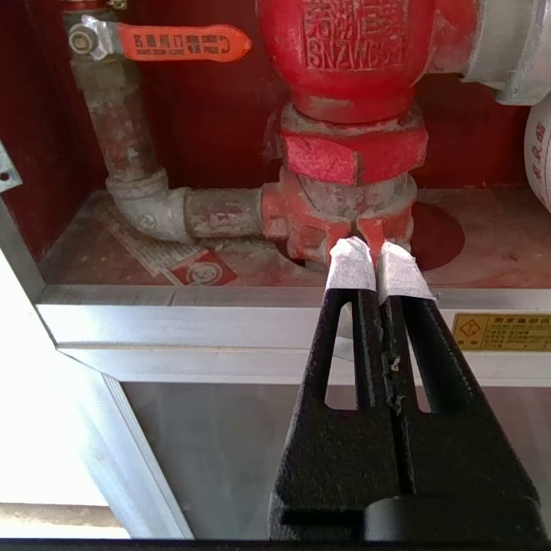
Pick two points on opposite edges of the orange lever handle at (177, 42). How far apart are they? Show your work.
Physical size ≈ 7.1 cm
Endpoints: (121, 42), (252, 43)
Size in pixels = sqrt((252 - 121)^2 + (43 - 42)^2) = 131 px
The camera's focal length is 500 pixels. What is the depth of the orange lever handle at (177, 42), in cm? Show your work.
Distance from the camera = focal length * physical size / size in pixels = 500 * 7.1 / 131 = 27.1 cm
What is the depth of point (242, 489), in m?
0.468
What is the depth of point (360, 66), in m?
0.254
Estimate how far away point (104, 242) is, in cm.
38.8
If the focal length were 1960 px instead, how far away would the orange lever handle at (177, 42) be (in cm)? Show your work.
Distance from the camera = focal length * physical size / size in pixels = 1960 * 7.1 / 131 = 106.2 cm
